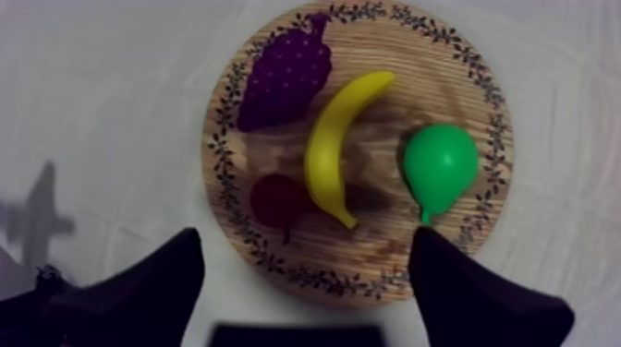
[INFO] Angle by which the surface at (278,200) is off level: 16 deg
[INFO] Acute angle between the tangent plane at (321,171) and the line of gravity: 81 deg
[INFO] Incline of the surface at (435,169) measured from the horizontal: 23 deg
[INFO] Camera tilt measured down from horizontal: 83 deg
